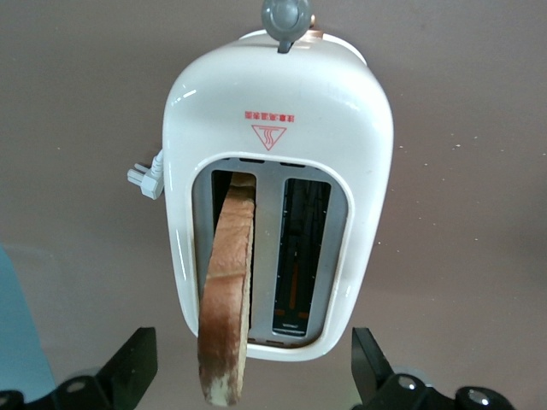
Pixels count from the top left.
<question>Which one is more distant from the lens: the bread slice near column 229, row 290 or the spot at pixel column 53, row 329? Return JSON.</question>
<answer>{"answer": "spot at pixel column 53, row 329"}</answer>
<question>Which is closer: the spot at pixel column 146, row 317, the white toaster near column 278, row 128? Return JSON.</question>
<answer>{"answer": "white toaster near column 278, row 128"}</answer>
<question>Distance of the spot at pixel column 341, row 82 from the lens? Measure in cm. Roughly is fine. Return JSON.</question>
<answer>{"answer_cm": 16}</answer>
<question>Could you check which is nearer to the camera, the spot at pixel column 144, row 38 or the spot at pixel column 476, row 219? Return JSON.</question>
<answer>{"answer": "spot at pixel column 144, row 38"}</answer>
